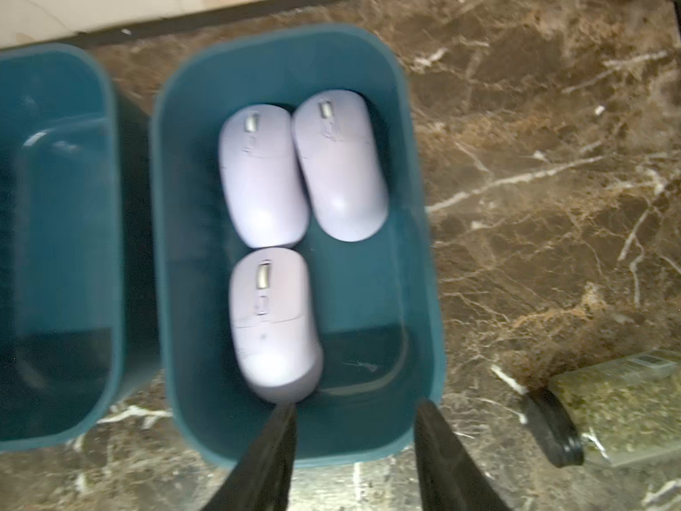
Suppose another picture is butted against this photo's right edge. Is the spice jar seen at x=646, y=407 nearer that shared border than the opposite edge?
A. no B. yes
B. yes
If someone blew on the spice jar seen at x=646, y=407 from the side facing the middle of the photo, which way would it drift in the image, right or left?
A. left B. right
B. right
